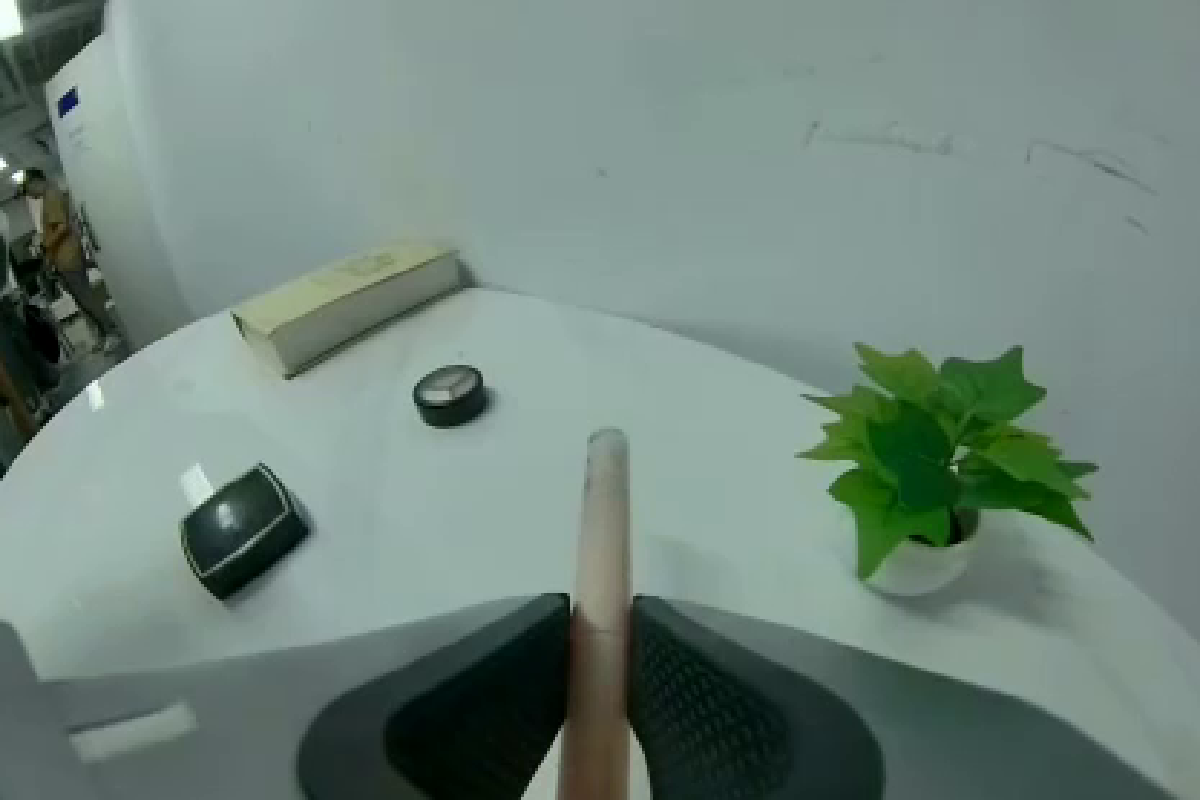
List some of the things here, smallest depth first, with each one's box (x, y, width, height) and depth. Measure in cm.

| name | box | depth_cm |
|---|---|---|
| green potted plant | [803, 345, 293, 251] | 13.7 |
| round black container | [412, 365, 74, 64] | 27.9 |
| beige book | [233, 242, 227, 135] | 35.5 |

